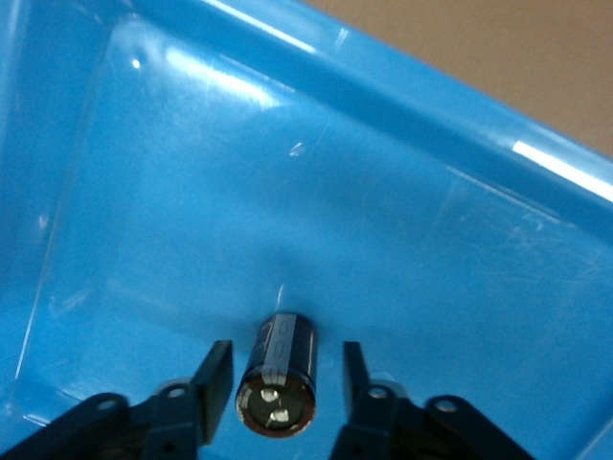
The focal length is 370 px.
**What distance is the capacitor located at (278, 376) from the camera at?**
Around 133 millimeters

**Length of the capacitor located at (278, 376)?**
Around 54 millimeters

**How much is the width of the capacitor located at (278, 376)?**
Around 27 millimeters

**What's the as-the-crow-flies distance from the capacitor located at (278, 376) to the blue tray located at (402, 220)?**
Around 84 millimeters

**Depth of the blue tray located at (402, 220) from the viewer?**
Around 165 millimeters

